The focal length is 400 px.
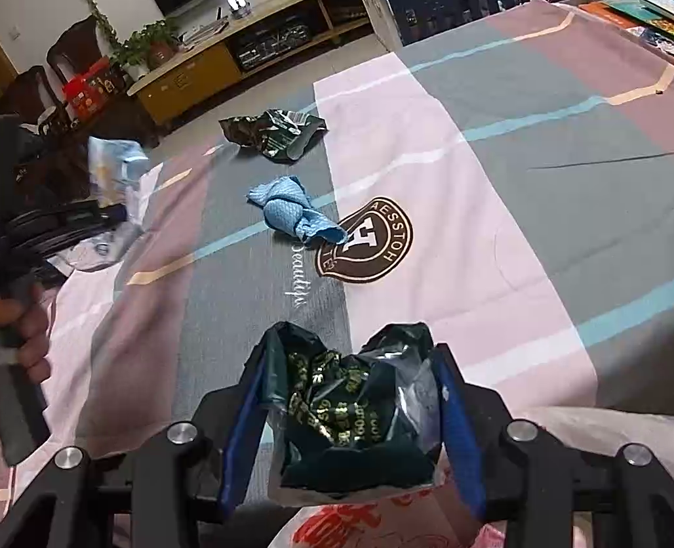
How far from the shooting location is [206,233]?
0.41 meters

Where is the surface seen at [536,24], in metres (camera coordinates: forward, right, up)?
(0.437, 0.278, 0.348)

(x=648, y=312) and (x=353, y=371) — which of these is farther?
(x=648, y=312)

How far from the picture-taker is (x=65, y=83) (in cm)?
217.8

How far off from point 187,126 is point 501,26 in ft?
7.05

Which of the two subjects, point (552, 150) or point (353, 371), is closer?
point (353, 371)

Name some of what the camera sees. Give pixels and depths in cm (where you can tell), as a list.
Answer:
- green snack wrapper [275,132]: 43.8 cm
- bag [115,165]
- crumpled blue cloth [294,212]: 32.6 cm

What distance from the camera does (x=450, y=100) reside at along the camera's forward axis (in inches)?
15.12

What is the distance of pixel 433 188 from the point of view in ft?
1.02

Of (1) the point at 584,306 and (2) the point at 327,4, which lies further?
(2) the point at 327,4

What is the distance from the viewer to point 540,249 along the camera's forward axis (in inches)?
9.30

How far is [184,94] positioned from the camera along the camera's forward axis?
208.2cm

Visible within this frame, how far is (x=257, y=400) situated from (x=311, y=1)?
2.37m

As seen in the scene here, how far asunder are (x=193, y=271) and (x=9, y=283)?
195mm

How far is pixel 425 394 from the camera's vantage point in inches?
3.88

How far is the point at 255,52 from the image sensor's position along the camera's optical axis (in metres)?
2.03

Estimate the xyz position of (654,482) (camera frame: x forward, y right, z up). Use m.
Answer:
(0.052, 0.060, -0.041)

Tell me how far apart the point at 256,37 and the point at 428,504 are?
7.718 feet
